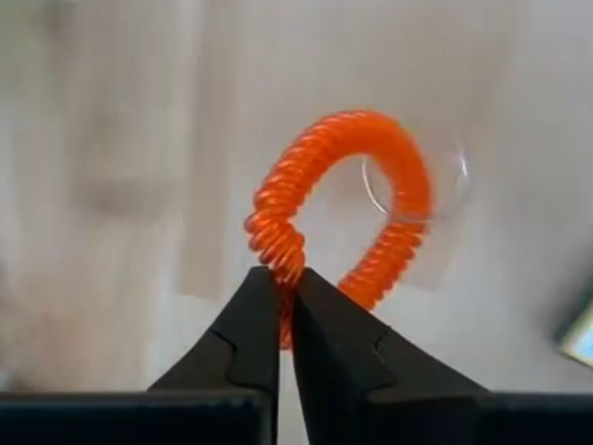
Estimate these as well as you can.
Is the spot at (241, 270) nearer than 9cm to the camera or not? No
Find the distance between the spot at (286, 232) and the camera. 10.4cm, roughly.
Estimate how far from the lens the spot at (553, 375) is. 16.7cm or so.
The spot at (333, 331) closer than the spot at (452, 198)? Yes
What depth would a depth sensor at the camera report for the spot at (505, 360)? Roughly 16.8cm from the viewpoint.
